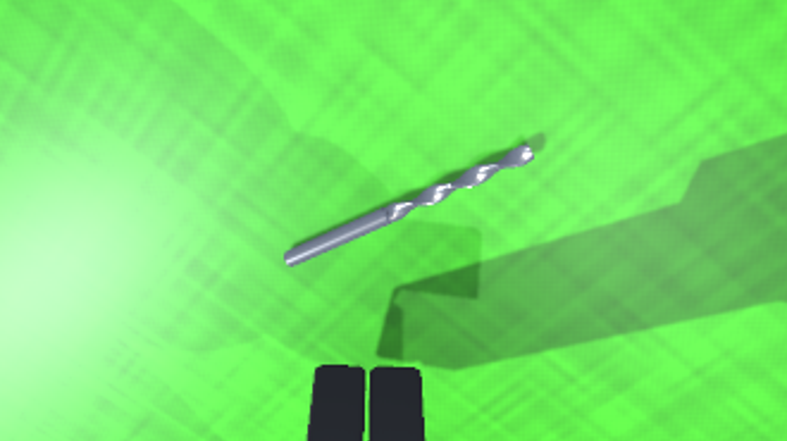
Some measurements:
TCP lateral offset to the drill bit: Right: 0.3 inches
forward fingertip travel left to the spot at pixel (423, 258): 0.7 inches
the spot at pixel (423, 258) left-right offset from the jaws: Right: 0.5 inches
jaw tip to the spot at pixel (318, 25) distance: 3.3 inches
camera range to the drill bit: 5.1 inches
